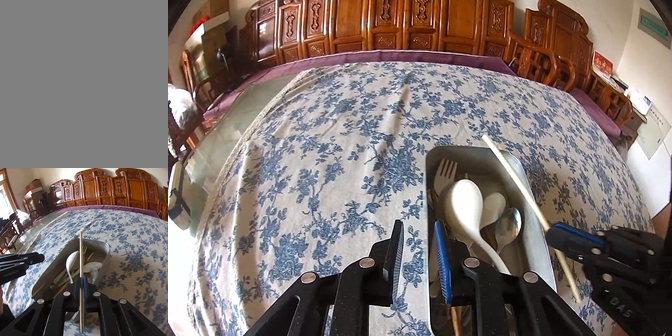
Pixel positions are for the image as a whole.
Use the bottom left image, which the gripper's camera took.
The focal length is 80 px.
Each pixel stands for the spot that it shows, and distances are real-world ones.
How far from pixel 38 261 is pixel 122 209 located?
3.433 ft

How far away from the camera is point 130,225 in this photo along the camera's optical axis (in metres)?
0.352

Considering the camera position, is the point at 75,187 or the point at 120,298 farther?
the point at 75,187

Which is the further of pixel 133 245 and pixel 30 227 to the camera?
pixel 30 227

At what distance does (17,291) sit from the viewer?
0.692 ft

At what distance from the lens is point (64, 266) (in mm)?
244

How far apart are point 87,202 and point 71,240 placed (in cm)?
125.5

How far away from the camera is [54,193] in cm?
138.6

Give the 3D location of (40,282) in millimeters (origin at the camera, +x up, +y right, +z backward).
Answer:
(-74, -107, -173)

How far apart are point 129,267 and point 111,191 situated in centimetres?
120.1

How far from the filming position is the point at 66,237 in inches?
15.00

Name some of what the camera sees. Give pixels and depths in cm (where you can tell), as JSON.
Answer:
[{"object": "tray", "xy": [53, 263], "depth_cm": 20.7}, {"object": "chopstick", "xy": [81, 260]}]

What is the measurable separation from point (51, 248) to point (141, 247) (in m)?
0.356

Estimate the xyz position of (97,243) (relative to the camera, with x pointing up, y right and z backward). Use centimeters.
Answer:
(2.3, 3.7, -23.0)

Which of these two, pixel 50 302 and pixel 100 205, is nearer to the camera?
pixel 50 302

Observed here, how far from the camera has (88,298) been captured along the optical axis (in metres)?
0.074

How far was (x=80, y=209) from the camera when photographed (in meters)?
1.099

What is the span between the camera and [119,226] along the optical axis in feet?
1.189
